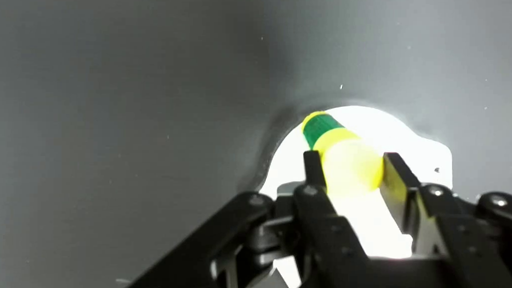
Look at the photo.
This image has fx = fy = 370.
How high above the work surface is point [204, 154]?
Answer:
0.000m
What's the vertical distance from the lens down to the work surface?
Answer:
0.326m
